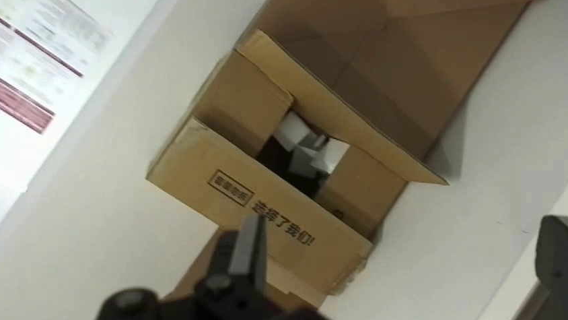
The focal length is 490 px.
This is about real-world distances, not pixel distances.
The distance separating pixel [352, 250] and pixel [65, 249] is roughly 0.7 meters.
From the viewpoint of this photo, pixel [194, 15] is 1.2 meters away.
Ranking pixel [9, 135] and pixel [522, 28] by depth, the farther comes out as pixel [9, 135].
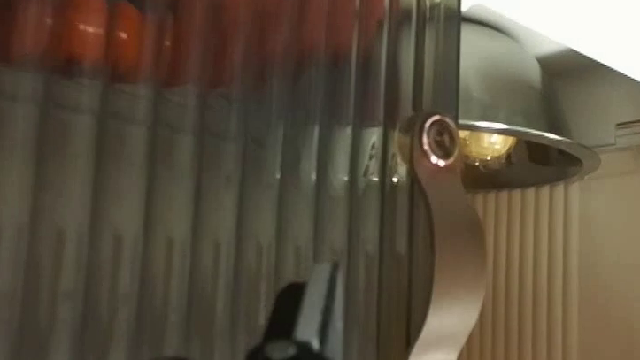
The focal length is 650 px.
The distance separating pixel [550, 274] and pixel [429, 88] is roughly 0.3 meters.
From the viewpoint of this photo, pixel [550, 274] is 0.4 meters away.
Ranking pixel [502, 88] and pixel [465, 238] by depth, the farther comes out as pixel [502, 88].
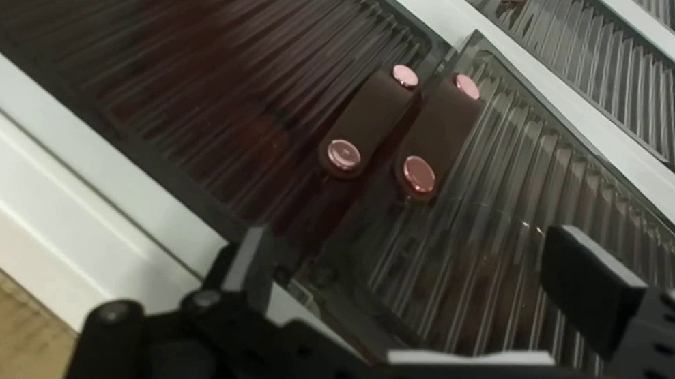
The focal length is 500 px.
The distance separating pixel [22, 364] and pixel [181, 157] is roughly 0.1 meters.
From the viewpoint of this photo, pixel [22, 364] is 0.2 meters away.
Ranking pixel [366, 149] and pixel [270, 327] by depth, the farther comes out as pixel [366, 149].
